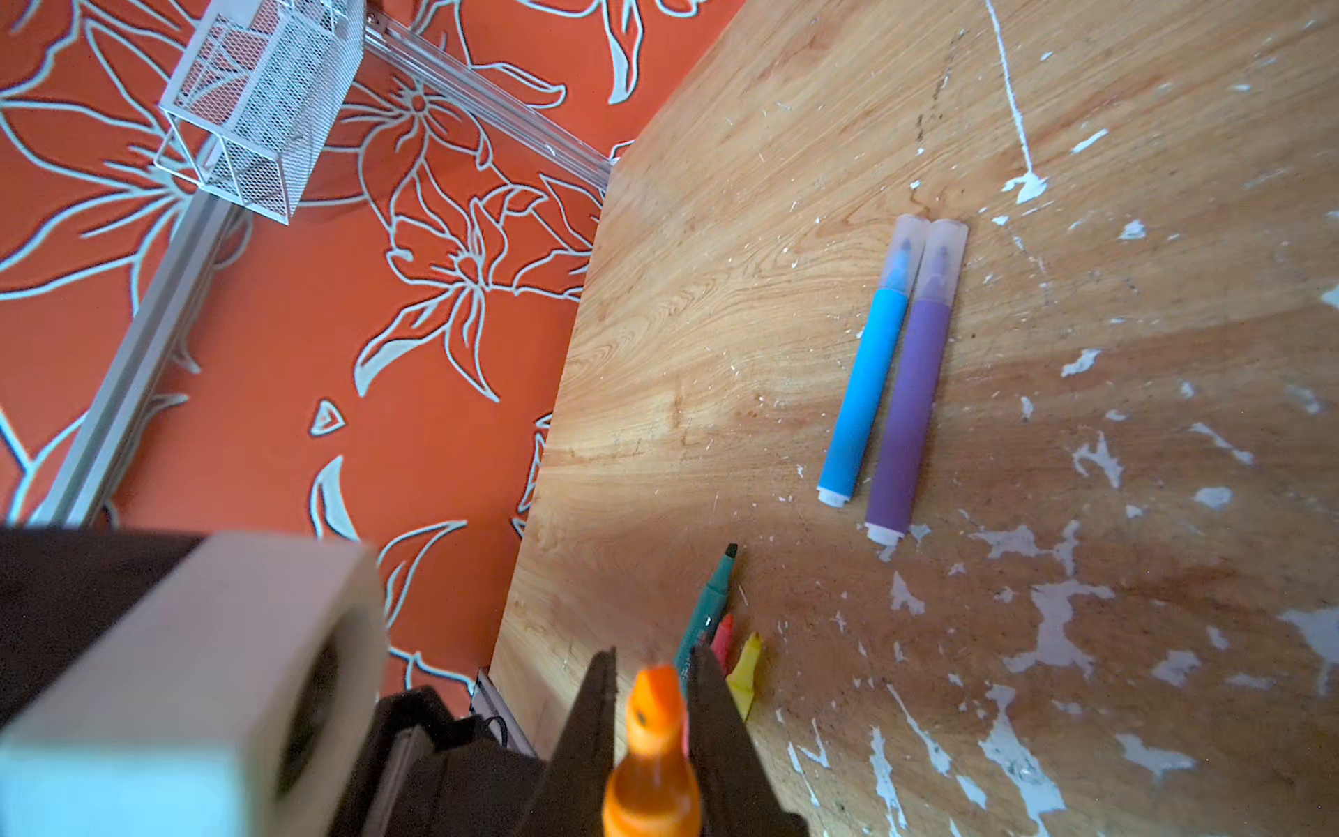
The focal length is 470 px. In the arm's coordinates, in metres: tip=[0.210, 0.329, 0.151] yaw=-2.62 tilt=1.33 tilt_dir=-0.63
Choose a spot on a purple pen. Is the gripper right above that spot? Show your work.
Purple pen: pixel (912, 413)
Where the gripper would land: (1004, 702)
Offset right in the picture ≈ 0.010 m, ignoring height (the point only appears left of the landing spot because of the viewpoint)
Offset up in the picture ≈ 0.096 m
Picture right, in the arm's axes = (cos(yaw), sin(yaw)) = (cos(-2.62), sin(-2.62)) = (-0.867, -0.498)
Picture up, in the arm's axes = (-sin(yaw), cos(yaw)) = (0.498, -0.867)
Move = offset right × picture right + offset up × picture up = 0.010 × (-0.867, -0.498) + 0.096 × (0.498, -0.867) = (0.039, -0.088) m
Goal = tip + move = (0.210, 0.329) + (0.039, -0.088) = (0.249, 0.241) m
Length of the move = √(0.039² + (-0.088)²) = 0.096 m
Lined up (within 0.02 m)? 0.096 ≥ 0.02, so no
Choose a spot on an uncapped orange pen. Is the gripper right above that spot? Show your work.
Uncapped orange pen: pixel (653, 754)
Where the gripper would land: (1004, 702)
Offset right in the picture ≈ 0.008 m, ignoring height (the point only appears left of the landing spot because of the viewpoint)
Offset up in the picture ≈ -0.013 m
Picture right, in the arm's axes = (cos(yaw), sin(yaw)) = (cos(-2.62), sin(-2.62)) = (-0.867, -0.498)
Picture up, in the arm's axes = (-sin(yaw), cos(yaw)) = (0.498, -0.867)
Move = offset right × picture right + offset up × picture up = 0.008 × (-0.867, -0.498) + (-0.013) × (0.498, -0.867) = (-0.013, 0.007) m
Goal = tip + move = (0.210, 0.329) + (-0.013, 0.007) = (0.197, 0.336) m
Length of the move = √((-0.013)² + 0.007²) = 0.015 m
Lined up (within 0.02 m)? 0.015 < 0.02, so yes
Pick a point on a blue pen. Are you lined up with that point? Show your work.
Blue pen: pixel (865, 391)
Where the gripper would land: (1004, 702)
Offset right in the picture ≈ -0.006 m
Offset up in the picture ≈ 0.116 m
Picture right, in the arm's axes = (cos(yaw), sin(yaw)) = (cos(-2.62), sin(-2.62)) = (-0.867, -0.498)
Picture up, in the arm's axes = (-sin(yaw), cos(yaw)) = (0.498, -0.867)
Move = offset right × picture right + offset up × picture up = -0.006 × (-0.867, -0.498) + 0.116 × (0.498, -0.867) = (0.063, -0.098) m
Goal = tip + move = (0.210, 0.329) + (0.063, -0.098) = (0.273, 0.231) m
Length of the move = √(0.063² + (-0.098)²) = 0.117 m
Lined up (within 0.02 m)? 0.117 ≥ 0.02, so no
